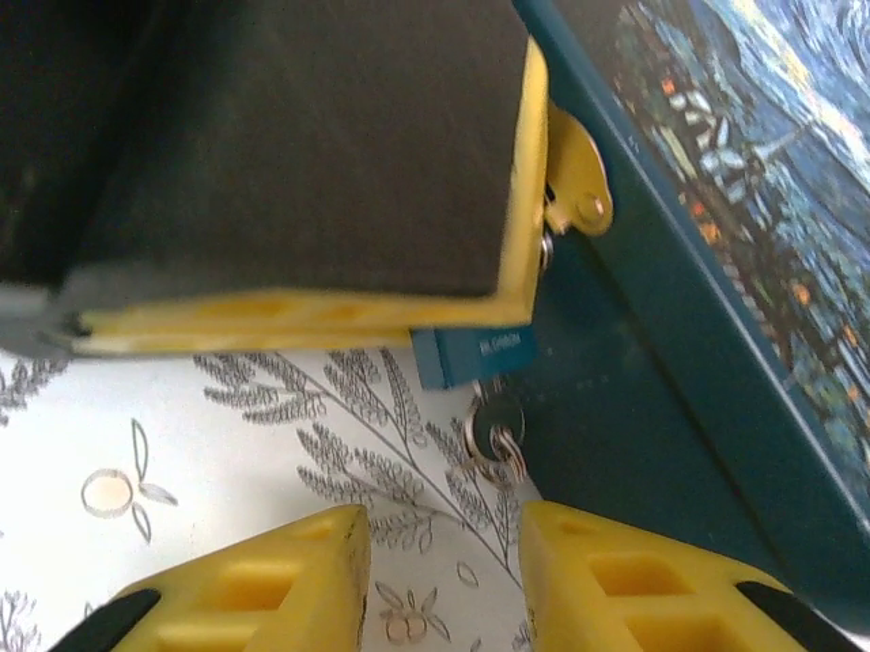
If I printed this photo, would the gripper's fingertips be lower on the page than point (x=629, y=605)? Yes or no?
no

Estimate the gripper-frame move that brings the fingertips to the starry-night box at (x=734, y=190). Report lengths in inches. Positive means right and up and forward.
1.7, 2.2, 0.4

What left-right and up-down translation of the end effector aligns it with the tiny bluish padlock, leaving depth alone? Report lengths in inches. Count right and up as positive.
0.2, 1.2

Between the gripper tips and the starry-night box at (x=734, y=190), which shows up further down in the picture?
the gripper tips

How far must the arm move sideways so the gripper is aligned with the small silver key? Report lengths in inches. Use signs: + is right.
0.5

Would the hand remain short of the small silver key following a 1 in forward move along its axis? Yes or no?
yes

